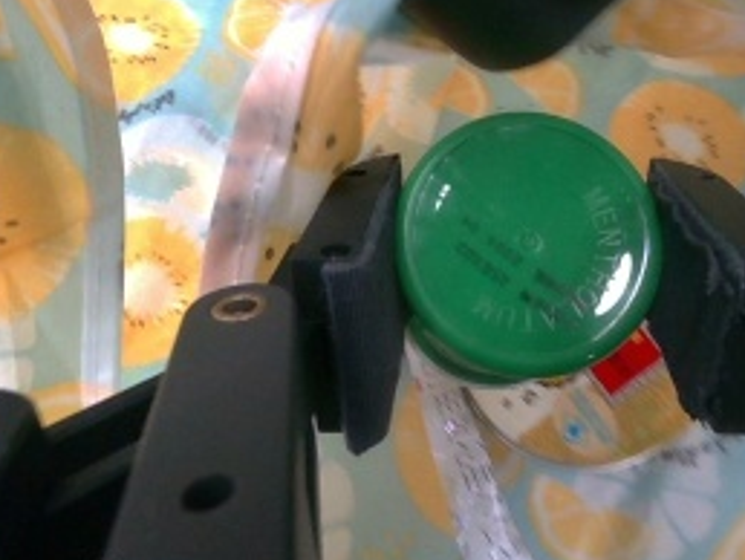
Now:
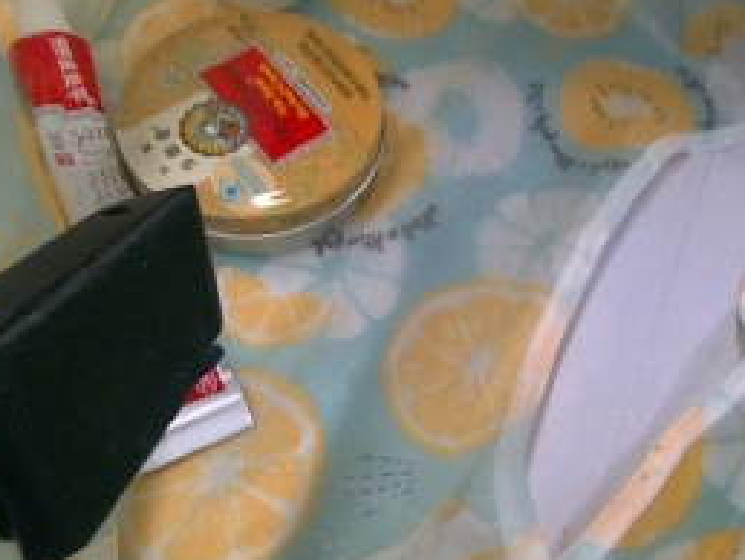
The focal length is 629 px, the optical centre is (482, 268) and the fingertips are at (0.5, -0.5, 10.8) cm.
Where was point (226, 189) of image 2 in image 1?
[569, 427]
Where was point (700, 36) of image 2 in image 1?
out of view
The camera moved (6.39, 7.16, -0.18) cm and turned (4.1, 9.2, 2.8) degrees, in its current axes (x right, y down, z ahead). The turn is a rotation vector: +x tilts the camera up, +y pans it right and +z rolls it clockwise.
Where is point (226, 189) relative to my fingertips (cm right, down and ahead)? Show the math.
In image 1: (569, 427)
Lens distortion: small
With the camera's turn undone = (569, 427) rotated by (-4.1, -9.2, -2.8) degrees = (477, 472)
Disparity in y = 472 - 189 = 283 px
Pixels from centre = 472 - 268 = 204 px
Depth = (focal length × move down - pixels from centre × move ahead) / disparity = (629 × 7.16 - 204 × (-0.18)) / 283 = (4503.64 - (-36.72)) / 283 = 4540.36 / 283 = 16.0 cm
Right of the camera = (x - centre x) × depth / focal length = (226 - 482) × 16.0 / 629 = -6.5 cm
Down from the camera = (y - centre y) × depth / focal length = (189 - 268) × 16.0 / 629 = -2.0 cm
Offset = (right, down, depth) - fingertips = (-6.5, -2.0, 16.0) - (0.5, -0.5, 10.8) = (-7.0, -1.5, 5.2) cm
Between the fingers? no
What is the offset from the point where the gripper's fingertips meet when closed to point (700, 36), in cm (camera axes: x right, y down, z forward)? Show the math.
In image 1: out of view, so can't triangulate
Estimated depth ≈ 22.0 cm
Right of the camera = (x - centre x) × depth / focal length = (700 - 482) × 22.0 / 629 = 7.6 cm
Down from the camera = (y - centre y) × depth / focal length = (36 - 268) × 22.0 / 629 = -8.1 cm
Offset = (right, down, depth) - fingertips = (7.6, -8.1, 22.0) - (0.5, -0.5, 10.8) = (7.1, -7.6, 11.2) cm
Between the fingers? no
